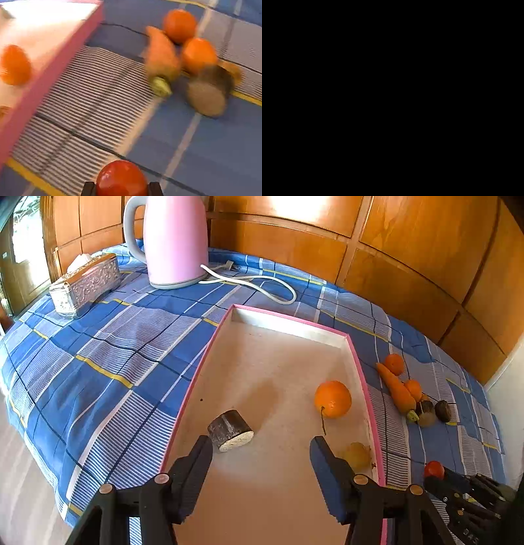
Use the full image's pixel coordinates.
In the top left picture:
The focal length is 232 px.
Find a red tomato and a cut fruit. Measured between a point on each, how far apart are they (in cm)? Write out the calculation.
Red tomato: at (122, 187), depth: about 11.1 cm
Cut fruit: at (209, 90), depth: about 16.6 cm
Gap in the image plane: about 8.8 cm
Depth gap = 16.6 - 11.1 = 5.5 cm
Total distance = sqrt(gap in the image plane^2 + depth gap^2) = sqrt(8.8^2 + 5.5^2) = 10.4 cm
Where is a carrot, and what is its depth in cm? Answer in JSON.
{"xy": [161, 56], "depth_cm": 19.4}
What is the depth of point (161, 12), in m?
0.291
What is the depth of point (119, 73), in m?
0.220
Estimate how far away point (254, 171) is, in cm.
14.9
